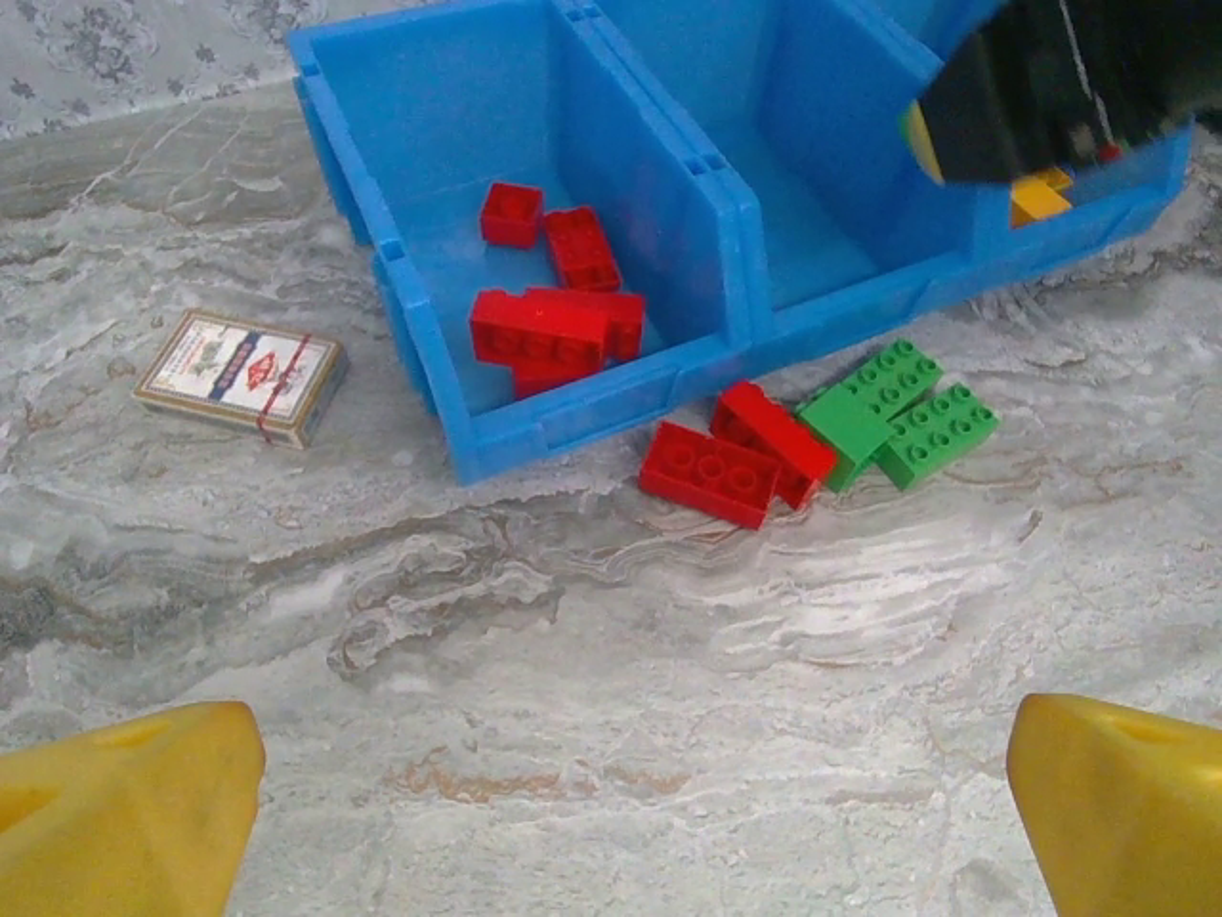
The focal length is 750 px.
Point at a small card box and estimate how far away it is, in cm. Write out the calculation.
Location: (243, 375)
Edges: (160, 350), (329, 399)
Span in the image = sqrt((329 - 160)^2 + (399 - 350)^2) = 176 px
True span: about 9.2 cm
Distance from the camera = focal length * true span / span in the image = 750 * 9.2 / 176 = 39.2 cm
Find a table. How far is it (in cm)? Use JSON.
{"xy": [573, 726], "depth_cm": 32.1}
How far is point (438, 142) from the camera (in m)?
0.45
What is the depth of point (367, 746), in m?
0.31
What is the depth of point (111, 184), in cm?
47.3
